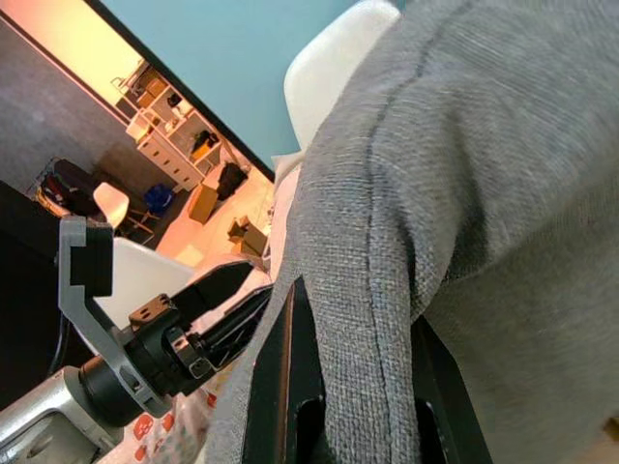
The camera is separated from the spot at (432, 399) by 6.3 centimetres.
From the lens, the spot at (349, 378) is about 6.2 centimetres away.
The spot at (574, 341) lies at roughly 11.5 centimetres from the camera.
